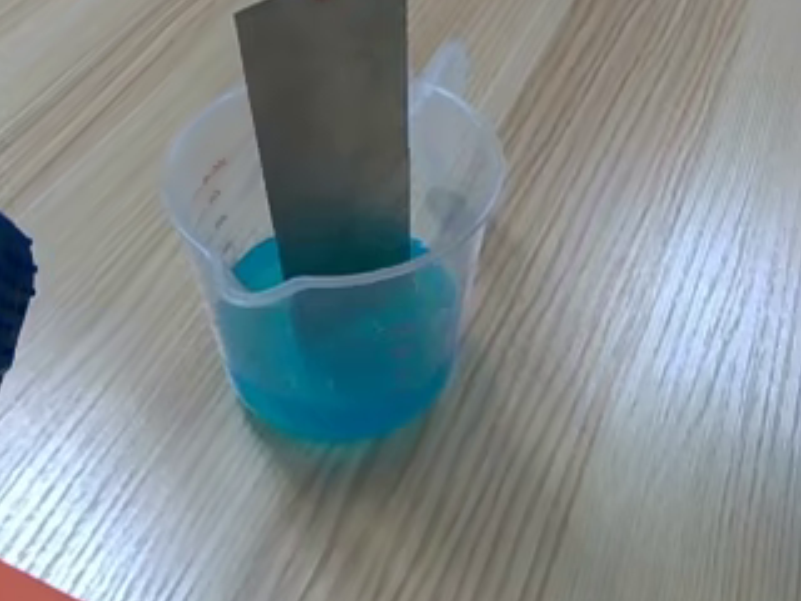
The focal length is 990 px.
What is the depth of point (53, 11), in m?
0.509
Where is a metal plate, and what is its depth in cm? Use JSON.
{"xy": [321, 56], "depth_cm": 22.4}
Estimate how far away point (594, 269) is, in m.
0.355
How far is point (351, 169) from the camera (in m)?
0.250
